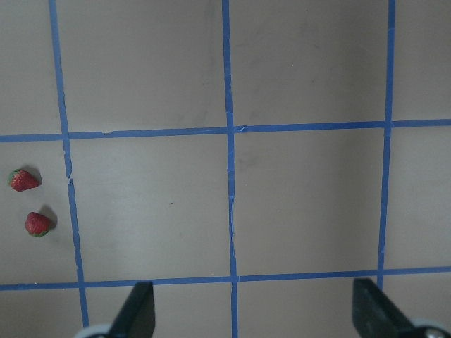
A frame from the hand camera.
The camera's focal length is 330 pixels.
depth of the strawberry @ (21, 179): 18.5in.
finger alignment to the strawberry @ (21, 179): Left 12.2in, then up 0.4in.
